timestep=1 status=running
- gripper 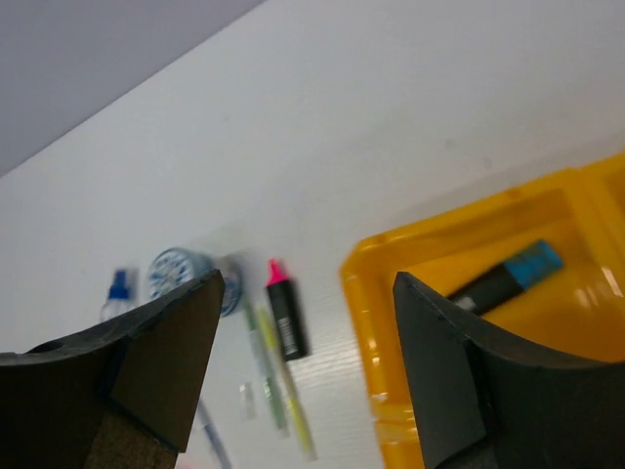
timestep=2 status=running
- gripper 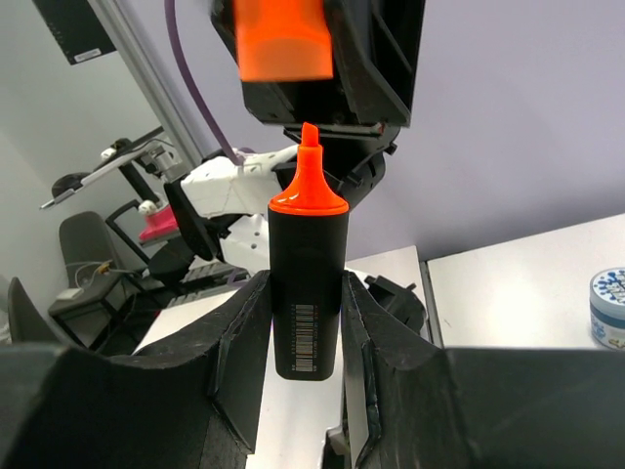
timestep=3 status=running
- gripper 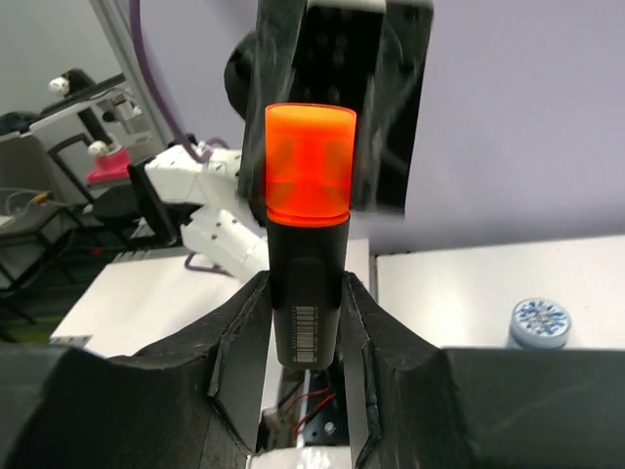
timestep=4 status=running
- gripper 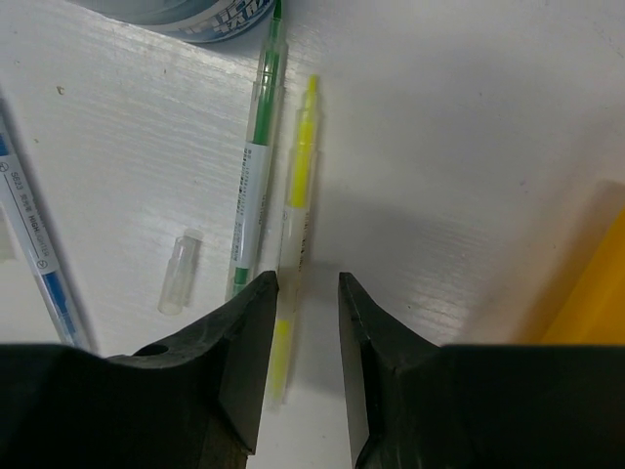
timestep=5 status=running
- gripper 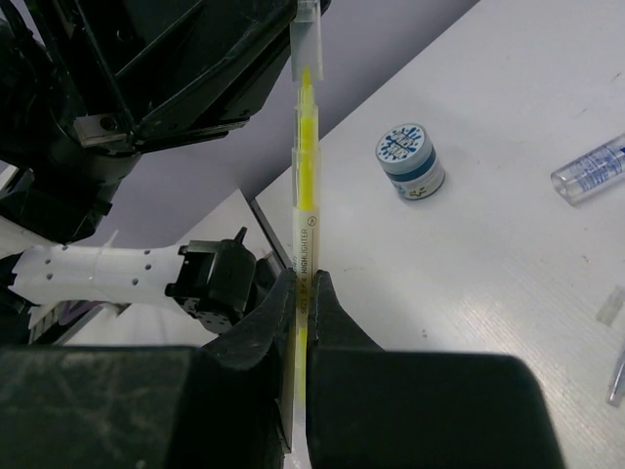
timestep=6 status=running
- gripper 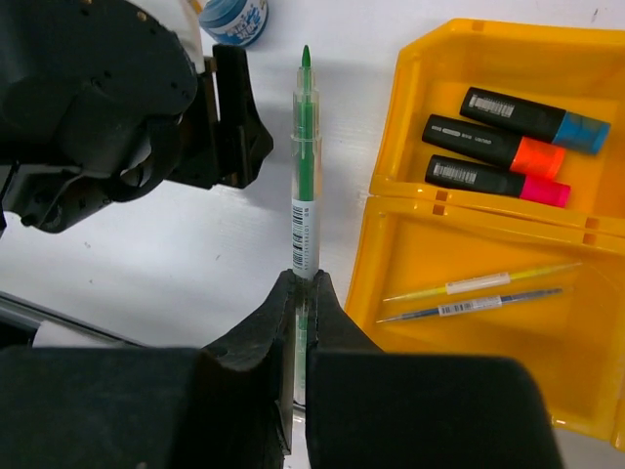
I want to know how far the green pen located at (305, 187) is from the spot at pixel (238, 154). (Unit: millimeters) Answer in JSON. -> {"result_mm": 169}
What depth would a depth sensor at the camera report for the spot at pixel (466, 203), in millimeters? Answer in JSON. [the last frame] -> {"result_mm": 243}
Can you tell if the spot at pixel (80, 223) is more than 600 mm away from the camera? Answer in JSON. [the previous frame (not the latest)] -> {"result": false}
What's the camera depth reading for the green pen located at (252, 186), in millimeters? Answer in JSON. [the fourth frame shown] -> {"result_mm": 143}
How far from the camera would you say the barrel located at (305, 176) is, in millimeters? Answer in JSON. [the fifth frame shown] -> {"result_mm": 128}
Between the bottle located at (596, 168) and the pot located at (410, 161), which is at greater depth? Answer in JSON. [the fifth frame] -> {"result": "pot"}
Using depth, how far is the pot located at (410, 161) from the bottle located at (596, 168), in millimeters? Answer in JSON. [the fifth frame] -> {"result_mm": 174}
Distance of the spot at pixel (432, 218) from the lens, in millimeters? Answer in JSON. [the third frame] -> {"result_mm": 715}
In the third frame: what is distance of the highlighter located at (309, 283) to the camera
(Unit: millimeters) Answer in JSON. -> {"result_mm": 128}
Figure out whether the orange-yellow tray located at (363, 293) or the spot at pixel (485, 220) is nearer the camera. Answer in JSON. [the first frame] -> {"result": "spot at pixel (485, 220)"}
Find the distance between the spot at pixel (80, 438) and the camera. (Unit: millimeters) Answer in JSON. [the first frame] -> {"result_mm": 66}
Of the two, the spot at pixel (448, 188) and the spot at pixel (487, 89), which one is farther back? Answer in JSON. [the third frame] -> {"result": "spot at pixel (448, 188)"}
